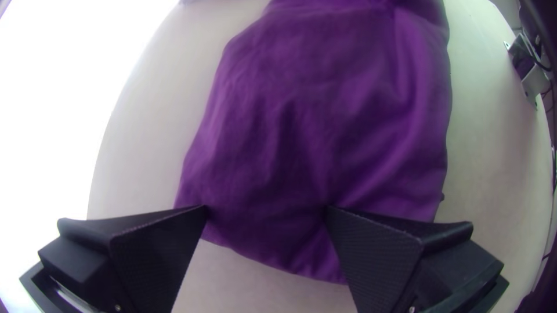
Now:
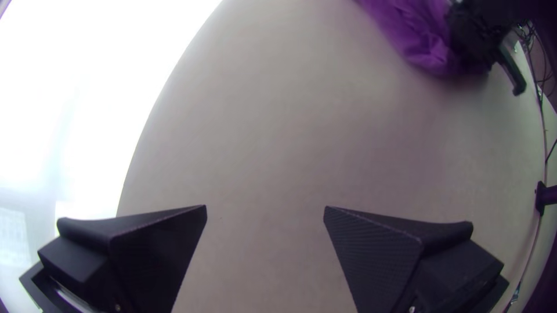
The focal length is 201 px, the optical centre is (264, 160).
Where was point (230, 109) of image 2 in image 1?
hidden
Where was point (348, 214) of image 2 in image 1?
on the gripper
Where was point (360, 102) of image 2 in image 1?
out of view
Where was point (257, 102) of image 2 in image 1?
hidden
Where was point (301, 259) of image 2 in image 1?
out of view
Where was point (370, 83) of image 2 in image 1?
[297, 304]
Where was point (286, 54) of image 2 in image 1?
hidden
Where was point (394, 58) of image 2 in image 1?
hidden
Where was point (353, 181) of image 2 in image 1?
out of view
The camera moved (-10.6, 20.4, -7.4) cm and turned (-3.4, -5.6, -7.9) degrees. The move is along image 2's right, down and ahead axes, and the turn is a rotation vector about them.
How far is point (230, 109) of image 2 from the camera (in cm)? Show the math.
Same point in image 1: hidden, so can't triangulate
Estimated depth ~ 27.5 cm
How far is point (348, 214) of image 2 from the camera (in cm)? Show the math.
Same point in image 1: it moves with the camera, so can't triangulate
Estimated depth ~ 8.0 cm
